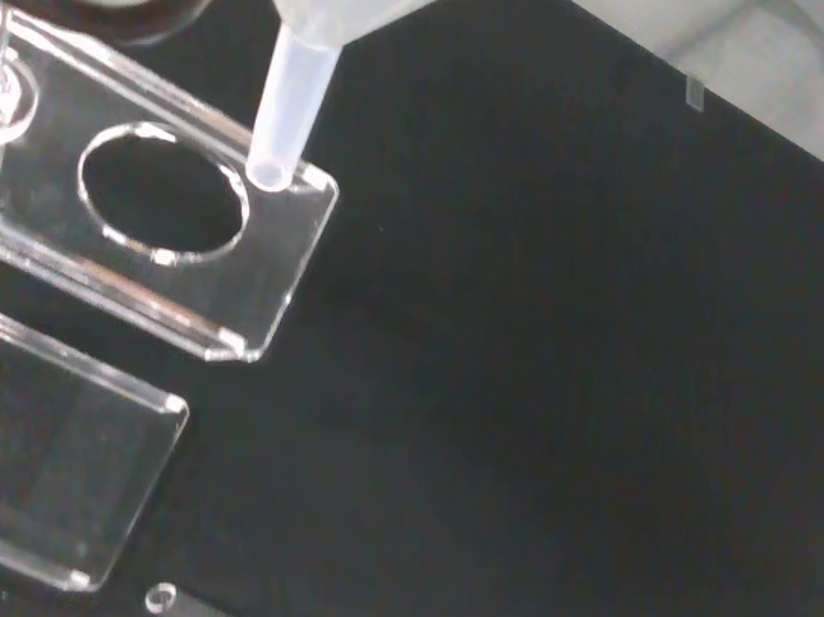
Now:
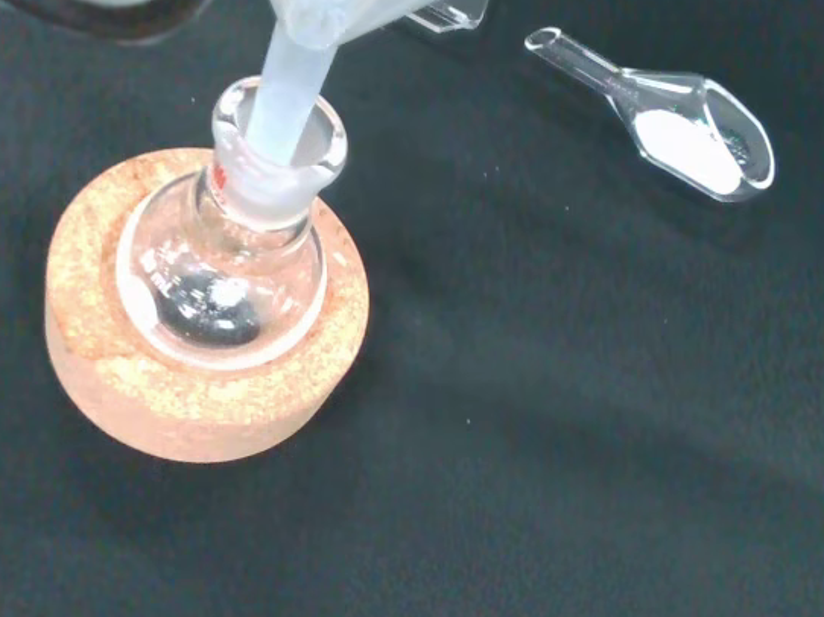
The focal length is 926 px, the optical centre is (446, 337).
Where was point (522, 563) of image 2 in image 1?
out of view
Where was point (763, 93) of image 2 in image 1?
[399, 595]
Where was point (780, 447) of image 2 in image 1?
out of view
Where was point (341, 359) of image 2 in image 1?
out of view
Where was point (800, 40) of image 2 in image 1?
[448, 527]
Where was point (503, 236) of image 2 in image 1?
out of view
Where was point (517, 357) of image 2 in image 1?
out of view
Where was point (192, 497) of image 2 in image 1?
out of view
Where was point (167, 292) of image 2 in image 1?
out of view
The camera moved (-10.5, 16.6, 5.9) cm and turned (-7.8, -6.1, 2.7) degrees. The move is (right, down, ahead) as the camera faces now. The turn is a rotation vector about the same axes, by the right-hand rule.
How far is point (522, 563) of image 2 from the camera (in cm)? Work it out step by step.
In image 1: out of view, so can't triangulate
Depth: about 26.7 cm
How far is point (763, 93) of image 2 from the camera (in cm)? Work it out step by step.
In image 1: (399, 595)
Lens distortion: small
With the camera's turn undone = (399, 595) rotated by (7.8, 6.1, -2.7) degrees = (507, 463)
Shift in y = 463 - 93 = 370 px
Pixels from centre = 463 - 337 = 126 px
Depth = (focal length * move down - pixels from centre * move ahead) / shift = (926 * 16.6 - 126 * 5.9) / 370 = (15371.6 - 743.4) / 370 = 14628.2 / 370 = 39.5 cm
